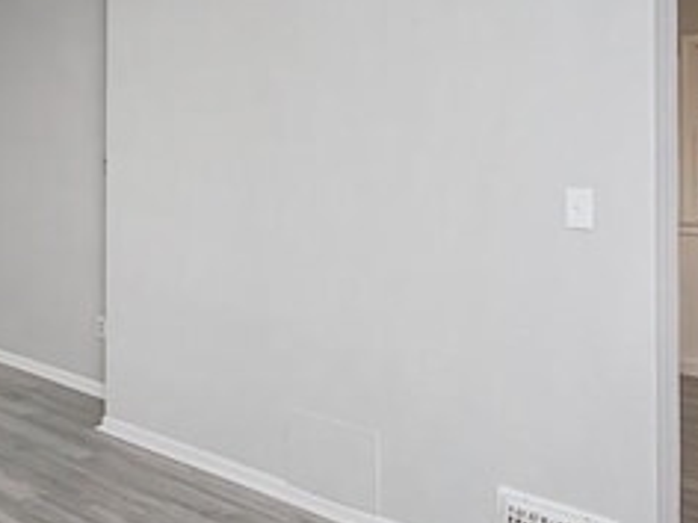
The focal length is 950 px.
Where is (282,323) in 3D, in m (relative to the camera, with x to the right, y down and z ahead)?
(-0.28, 0.24, 3.88)

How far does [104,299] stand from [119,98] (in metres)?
1.23

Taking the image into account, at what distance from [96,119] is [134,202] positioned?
3.02ft

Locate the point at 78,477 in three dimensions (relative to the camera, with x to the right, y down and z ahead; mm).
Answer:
(-1172, 927, 4036)

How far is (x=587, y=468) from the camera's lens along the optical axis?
3110 millimetres

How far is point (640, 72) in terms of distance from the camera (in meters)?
2.89

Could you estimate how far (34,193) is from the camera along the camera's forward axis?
562cm

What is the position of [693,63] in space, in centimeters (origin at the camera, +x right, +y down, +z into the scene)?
(224, -135, 676)

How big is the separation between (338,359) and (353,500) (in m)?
0.52

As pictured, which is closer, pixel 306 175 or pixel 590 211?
pixel 590 211

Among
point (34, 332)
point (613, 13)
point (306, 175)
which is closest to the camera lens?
point (613, 13)

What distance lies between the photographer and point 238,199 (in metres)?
3.99

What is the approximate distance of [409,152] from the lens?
134 inches

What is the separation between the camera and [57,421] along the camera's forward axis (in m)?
4.84

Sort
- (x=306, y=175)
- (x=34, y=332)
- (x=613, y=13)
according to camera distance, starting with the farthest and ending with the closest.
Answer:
1. (x=34, y=332)
2. (x=306, y=175)
3. (x=613, y=13)

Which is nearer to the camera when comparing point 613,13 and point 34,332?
point 613,13

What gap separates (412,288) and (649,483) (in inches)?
37.2

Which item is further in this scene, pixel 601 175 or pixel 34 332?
pixel 34 332

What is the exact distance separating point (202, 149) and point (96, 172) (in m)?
1.32

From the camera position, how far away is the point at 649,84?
288 cm

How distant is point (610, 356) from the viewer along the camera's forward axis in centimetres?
304

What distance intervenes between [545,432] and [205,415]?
5.28 feet

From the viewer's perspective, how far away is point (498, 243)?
3.23m
